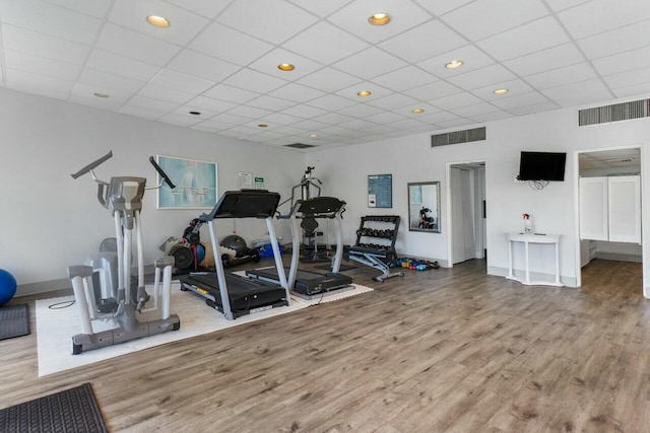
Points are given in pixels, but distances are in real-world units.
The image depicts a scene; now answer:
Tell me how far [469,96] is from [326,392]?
4465mm

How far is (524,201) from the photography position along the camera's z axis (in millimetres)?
5863

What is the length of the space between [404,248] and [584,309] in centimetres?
390

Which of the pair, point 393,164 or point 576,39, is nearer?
point 576,39

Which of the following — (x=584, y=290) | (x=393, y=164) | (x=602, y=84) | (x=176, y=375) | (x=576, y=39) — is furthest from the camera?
(x=393, y=164)

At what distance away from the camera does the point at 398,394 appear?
7.67ft

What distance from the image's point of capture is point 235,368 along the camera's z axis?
275 centimetres

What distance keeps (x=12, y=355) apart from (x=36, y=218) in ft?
9.72

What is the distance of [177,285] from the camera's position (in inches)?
222

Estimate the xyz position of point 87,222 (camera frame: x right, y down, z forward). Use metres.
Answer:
(-4.03, 0.10, 5.68)

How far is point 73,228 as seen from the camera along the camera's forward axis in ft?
18.1

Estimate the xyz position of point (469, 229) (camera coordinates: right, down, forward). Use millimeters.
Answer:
(3451, 315, 7969)

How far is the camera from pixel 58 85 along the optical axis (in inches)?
181

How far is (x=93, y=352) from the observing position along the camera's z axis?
3.05 metres

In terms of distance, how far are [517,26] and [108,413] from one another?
4405mm

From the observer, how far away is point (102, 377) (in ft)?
8.54

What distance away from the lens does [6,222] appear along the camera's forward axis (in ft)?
16.1

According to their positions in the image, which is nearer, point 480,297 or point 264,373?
point 264,373

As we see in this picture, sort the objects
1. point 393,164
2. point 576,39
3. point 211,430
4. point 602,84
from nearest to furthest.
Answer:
point 211,430
point 576,39
point 602,84
point 393,164

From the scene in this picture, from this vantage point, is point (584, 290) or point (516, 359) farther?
point (584, 290)

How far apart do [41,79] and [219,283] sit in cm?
361

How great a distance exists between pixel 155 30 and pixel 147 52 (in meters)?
0.54

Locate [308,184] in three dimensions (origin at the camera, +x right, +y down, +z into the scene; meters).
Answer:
(-0.46, -0.89, 9.12)
